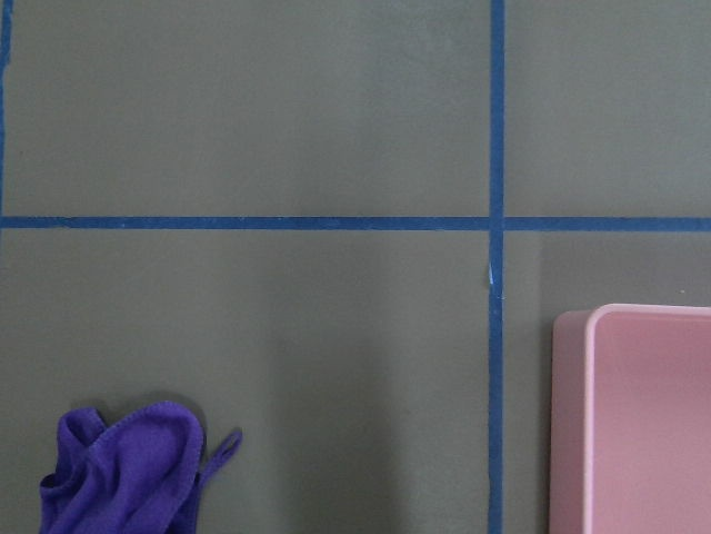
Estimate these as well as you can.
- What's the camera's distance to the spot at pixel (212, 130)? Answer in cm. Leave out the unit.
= 40.2
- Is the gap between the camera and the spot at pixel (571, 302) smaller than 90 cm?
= Yes.
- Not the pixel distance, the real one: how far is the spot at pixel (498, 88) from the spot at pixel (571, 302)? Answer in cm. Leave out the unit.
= 16.4
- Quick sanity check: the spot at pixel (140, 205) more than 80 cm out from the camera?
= No.
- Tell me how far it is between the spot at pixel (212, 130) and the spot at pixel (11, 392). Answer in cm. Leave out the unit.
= 26.8
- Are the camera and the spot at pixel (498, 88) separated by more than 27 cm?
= Yes.
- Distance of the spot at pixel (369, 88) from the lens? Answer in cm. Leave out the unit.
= 38.9
